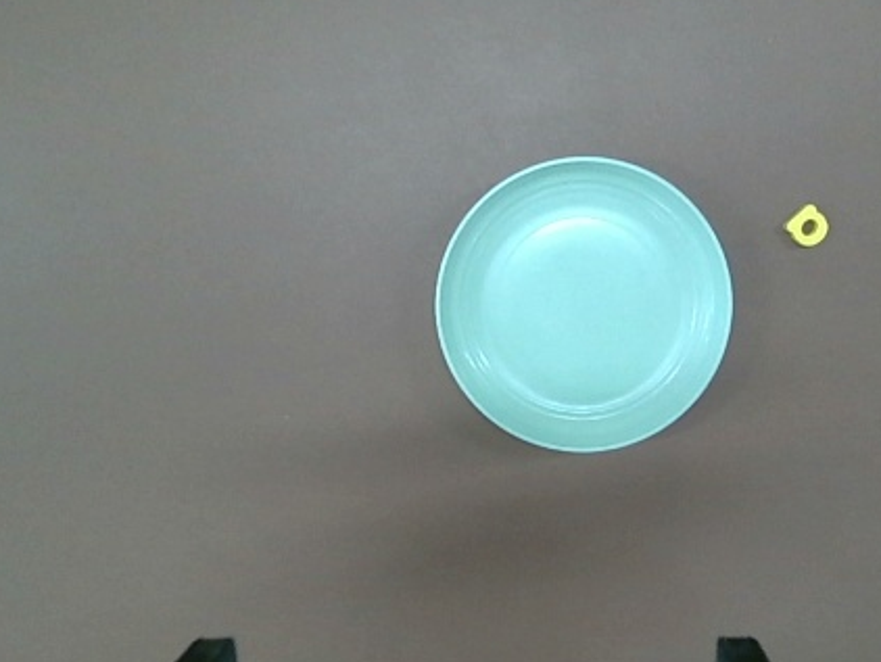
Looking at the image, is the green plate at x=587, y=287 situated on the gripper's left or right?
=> Right.
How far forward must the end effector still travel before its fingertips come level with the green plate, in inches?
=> 15.7 inches.
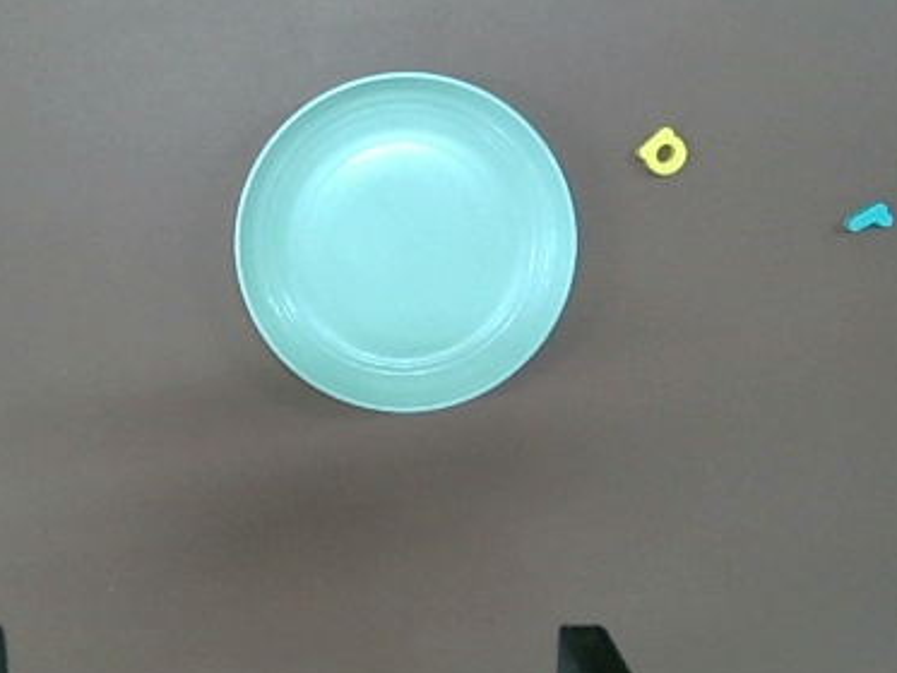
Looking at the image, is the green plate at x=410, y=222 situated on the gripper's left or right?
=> Right.
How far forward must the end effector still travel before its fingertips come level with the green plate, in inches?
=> 15.7 inches.
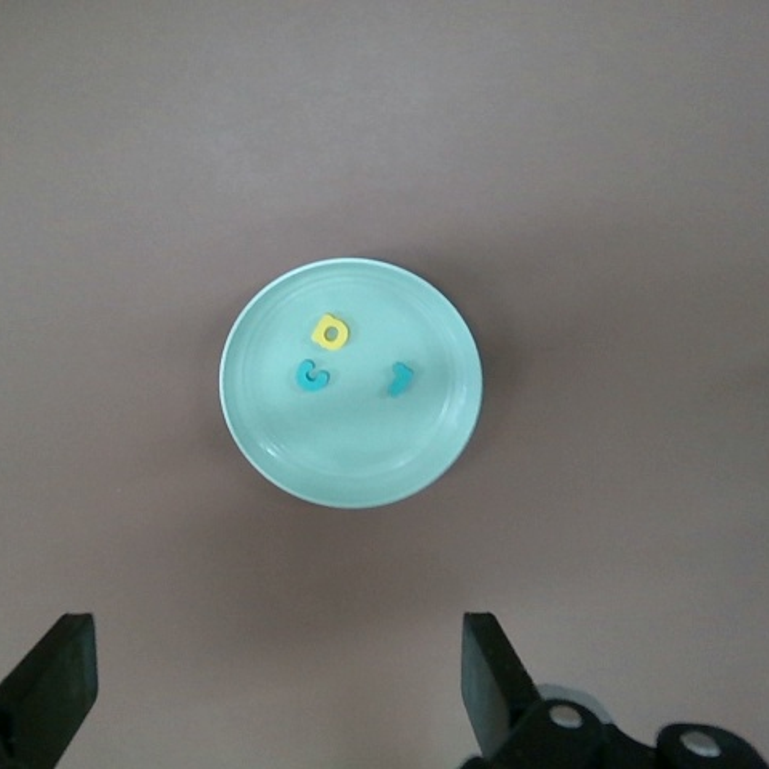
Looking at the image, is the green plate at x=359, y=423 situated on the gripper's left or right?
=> Right.
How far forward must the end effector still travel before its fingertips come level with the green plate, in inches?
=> 13.1 inches.
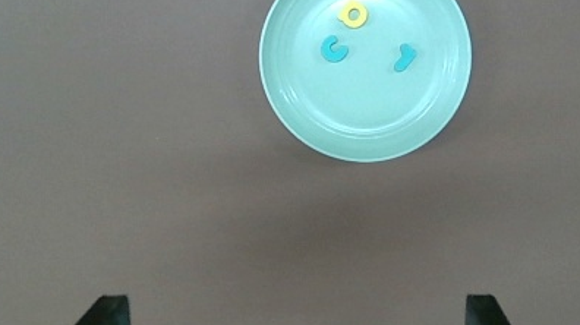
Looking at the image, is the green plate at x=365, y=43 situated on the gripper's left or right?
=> Right.
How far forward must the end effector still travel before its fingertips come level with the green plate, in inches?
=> 15.3 inches.
